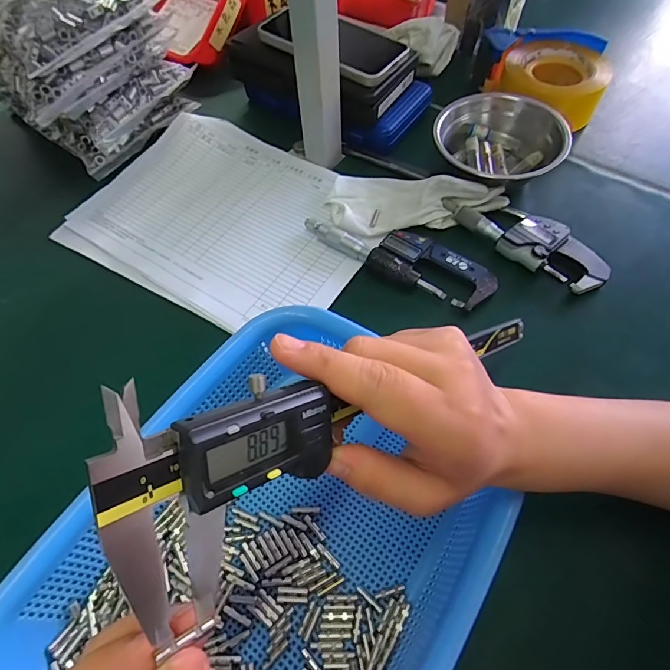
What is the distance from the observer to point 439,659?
21.4 centimetres

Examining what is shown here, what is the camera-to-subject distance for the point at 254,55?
1.590 ft

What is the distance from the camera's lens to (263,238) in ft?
1.439

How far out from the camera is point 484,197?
421mm

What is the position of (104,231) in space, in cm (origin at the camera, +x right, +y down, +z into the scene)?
(-23.6, -10.6, 44.9)

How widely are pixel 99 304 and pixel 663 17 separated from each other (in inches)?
67.11

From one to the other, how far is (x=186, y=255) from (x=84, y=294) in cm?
17.4

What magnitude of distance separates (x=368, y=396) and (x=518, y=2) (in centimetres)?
55.5

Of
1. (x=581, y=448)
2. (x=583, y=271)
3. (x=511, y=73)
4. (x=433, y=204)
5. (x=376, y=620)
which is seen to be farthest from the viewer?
(x=511, y=73)

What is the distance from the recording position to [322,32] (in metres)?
0.360

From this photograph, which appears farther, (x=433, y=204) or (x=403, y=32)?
(x=403, y=32)

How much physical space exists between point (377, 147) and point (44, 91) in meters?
0.327

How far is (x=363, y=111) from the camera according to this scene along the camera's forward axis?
17.71 inches

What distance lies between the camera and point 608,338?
0.366 m

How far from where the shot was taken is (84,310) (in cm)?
51.5

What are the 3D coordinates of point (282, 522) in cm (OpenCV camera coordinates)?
(-3.6, 13.0, 30.3)

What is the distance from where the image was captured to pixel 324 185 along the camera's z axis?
1.534ft

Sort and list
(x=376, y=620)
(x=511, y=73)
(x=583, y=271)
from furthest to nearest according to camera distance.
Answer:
(x=511, y=73) > (x=583, y=271) > (x=376, y=620)

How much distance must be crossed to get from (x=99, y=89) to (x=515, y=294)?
46.2 centimetres

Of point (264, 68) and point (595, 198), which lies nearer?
point (595, 198)

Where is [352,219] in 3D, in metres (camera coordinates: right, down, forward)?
(0.017, -0.111, 0.421)

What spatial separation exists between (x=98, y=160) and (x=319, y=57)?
27.5cm

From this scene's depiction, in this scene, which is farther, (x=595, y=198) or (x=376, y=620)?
(x=595, y=198)
